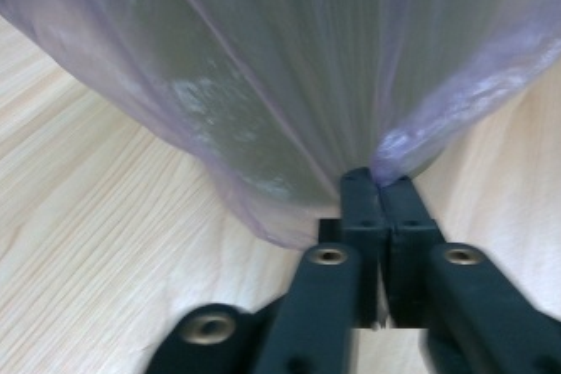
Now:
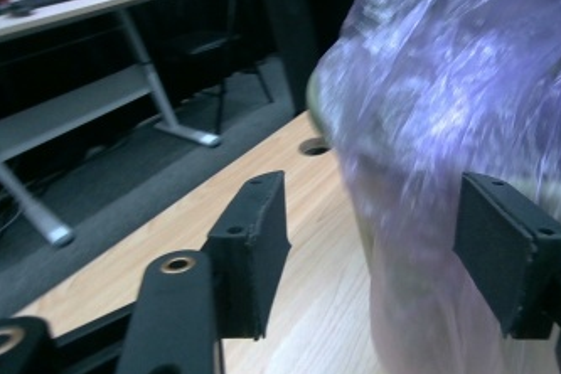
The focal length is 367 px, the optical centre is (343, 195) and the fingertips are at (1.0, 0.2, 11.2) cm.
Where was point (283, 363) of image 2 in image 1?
[52, 213]
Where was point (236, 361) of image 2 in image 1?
out of view
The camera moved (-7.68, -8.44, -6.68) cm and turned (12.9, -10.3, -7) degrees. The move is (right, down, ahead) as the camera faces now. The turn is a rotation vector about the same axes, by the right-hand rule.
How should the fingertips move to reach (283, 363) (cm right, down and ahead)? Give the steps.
Match in image 1: (52, 213)
Lens distortion: small
Without the rotation = (52, 213) rotated by (-12.9, 10.3, 7) degrees = (137, 262)
Parallax in x = 137 - 283 = -146 px
Pixels from centre = 137 - 343 = -206 px
Depth = (focal length * move right - pixels from centre * move ahead) / parallax = (367 * (-7.68) - (-206) * (-6.68)) / (-146) = (-2818.56 - 1376.08) / (-146) = -4194.64 / (-146) = 28.7 cm
Right of the camera = (x - centre x) * depth / focal length = (283 - 343) * 28.7 / 367 = -4.7 cm
Down from the camera = (y - centre y) * depth / focal length = (363 - 195) * 28.7 / 367 = 13.1 cm
From the fingertips = (right, down, depth) - fingertips = (-4.7, 13.1, 28.7) - (1.0, 0.2, 11.2) = (-5.7, 12.9, 17.5) cm
Between the fingers? no
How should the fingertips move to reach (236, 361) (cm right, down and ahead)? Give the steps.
Match in image 1: out of view, so can't triangulate
Depth: about 28.8 cm
Right of the camera = (x - centre x) * depth / focal length = (236 - 343) * 28.8 / 367 = -8.4 cm
Down from the camera = (y - centre y) * depth / focal length = (361 - 195) * 28.8 / 367 = 13.0 cm
From the fingertips = (right, down, depth) - fingertips = (-8.4, 13.0, 28.8) - (1.0, 0.2, 11.2) = (-9.4, 12.8, 17.6) cm
Between the fingers? no
